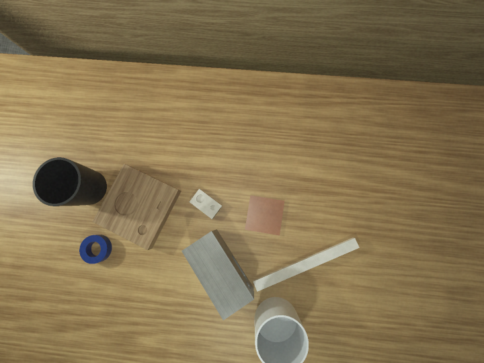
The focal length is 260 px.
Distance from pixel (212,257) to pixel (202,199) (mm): 134 mm
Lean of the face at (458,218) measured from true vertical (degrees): 90 deg
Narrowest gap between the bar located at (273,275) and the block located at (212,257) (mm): 4 mm
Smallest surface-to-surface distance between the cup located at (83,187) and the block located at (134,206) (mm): 16 mm
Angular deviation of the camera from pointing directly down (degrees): 8 deg
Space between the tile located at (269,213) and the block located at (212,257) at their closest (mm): 50 mm
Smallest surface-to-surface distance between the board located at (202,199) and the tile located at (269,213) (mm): 56 mm
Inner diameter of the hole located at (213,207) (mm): 12 mm
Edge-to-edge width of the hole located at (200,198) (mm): 18 mm
